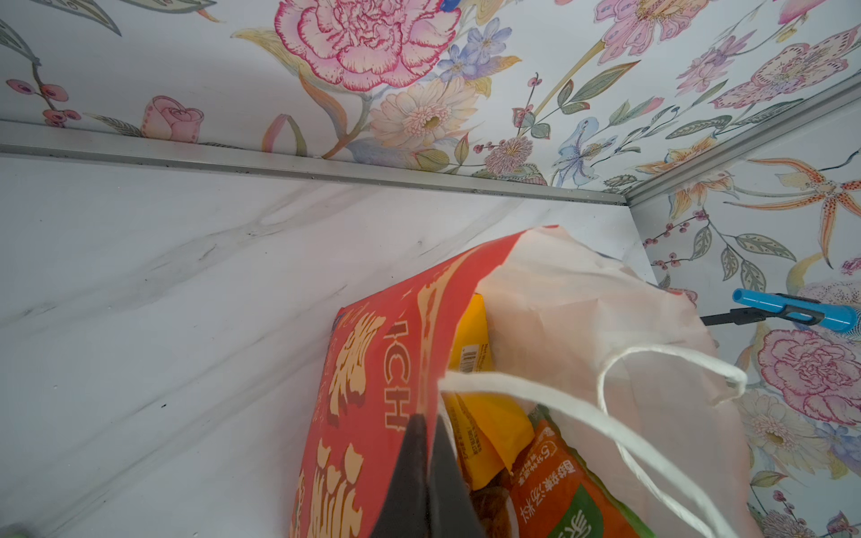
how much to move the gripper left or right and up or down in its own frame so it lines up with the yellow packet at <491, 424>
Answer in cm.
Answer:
right by 4.8; down by 10.5
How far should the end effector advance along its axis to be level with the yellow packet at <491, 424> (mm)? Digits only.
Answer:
82
